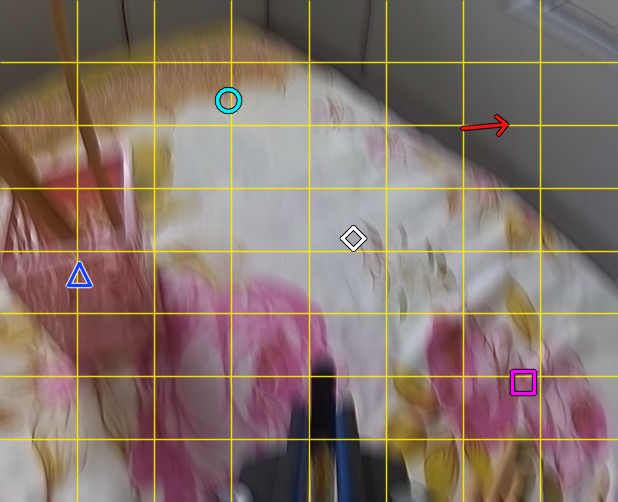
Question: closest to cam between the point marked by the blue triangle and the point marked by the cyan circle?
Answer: the point marked by the blue triangle

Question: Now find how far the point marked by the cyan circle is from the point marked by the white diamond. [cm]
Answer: 22.0 cm

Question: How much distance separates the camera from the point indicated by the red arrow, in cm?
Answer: 75.1 cm

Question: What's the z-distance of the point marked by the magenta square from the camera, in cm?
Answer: 25.6 cm

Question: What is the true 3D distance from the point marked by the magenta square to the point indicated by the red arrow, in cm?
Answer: 62.9 cm

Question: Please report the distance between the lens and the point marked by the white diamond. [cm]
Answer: 33.1 cm

